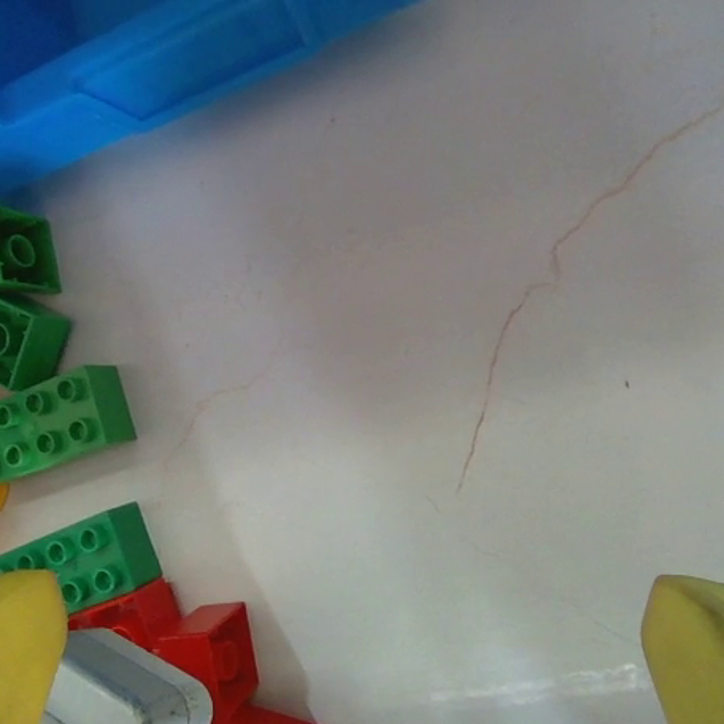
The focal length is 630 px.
Question: Which direction in the camera image, right or left, would you advise sending the gripper so it ends up farther from the long green brick @ (57,421)?
Answer: right

Question: If the left and right halves of the photo were swapped, would the green lego @ (100,559) end up in the left half?
Answer: no

